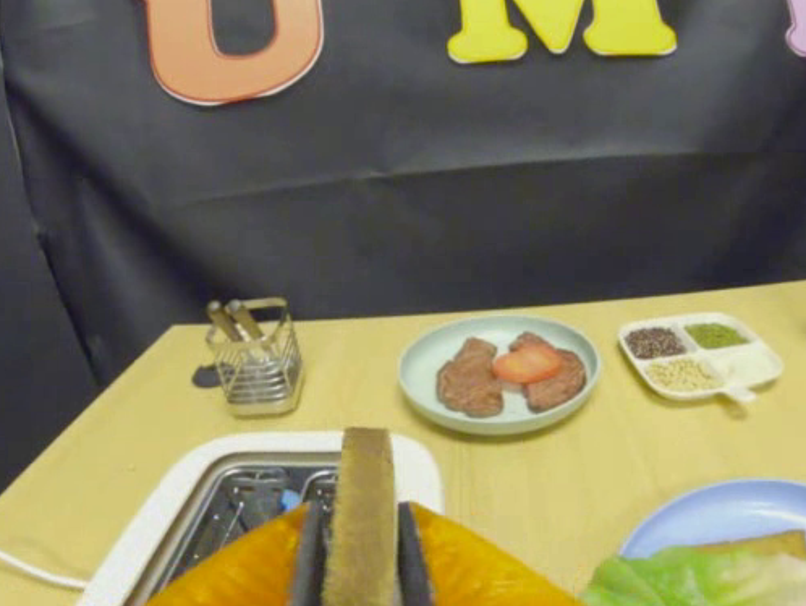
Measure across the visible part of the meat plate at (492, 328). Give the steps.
True size ≈ 20.4 cm
Opposite edges: (400, 374), (599, 374)
Size in the image = 599 - 400 = 199 px
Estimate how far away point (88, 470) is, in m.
0.42
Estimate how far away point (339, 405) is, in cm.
51.4
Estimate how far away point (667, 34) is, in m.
0.63
